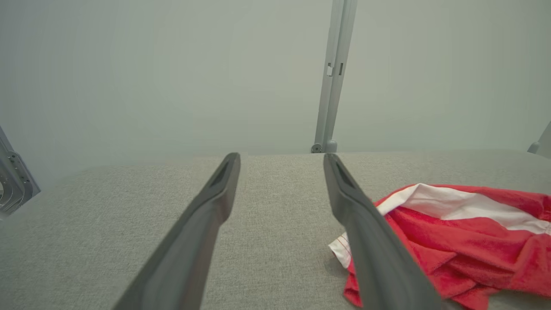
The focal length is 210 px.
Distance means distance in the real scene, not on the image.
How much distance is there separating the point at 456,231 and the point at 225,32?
596 millimetres

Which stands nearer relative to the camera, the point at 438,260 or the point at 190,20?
the point at 438,260

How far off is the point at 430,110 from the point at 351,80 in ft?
1.072

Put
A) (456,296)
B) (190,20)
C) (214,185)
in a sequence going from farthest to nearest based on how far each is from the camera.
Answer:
(190,20) → (456,296) → (214,185)

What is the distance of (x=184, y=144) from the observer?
2.213 feet

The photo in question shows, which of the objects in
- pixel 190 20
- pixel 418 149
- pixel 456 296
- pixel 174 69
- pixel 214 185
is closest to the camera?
pixel 214 185

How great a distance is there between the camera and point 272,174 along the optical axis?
1.117ft

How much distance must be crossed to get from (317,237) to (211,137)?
0.526 meters

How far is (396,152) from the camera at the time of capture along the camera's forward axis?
0.435 metres

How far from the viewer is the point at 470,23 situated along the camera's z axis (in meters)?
0.598

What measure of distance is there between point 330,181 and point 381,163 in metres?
0.340

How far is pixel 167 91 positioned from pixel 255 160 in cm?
38.8

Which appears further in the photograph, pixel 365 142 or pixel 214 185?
pixel 365 142

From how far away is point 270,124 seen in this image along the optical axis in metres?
0.676

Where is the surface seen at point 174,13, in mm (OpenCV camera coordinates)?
(-245, -333, 508)

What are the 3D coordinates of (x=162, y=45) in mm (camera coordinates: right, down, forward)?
(-290, -269, 537)

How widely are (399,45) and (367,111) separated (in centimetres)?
21.4

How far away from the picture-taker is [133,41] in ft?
1.719

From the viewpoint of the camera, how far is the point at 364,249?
0.066m

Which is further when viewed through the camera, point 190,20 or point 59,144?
point 59,144

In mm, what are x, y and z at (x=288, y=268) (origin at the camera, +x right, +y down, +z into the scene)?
(13, 116, 202)

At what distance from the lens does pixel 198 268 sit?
0.202ft

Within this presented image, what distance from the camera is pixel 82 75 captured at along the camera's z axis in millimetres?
545
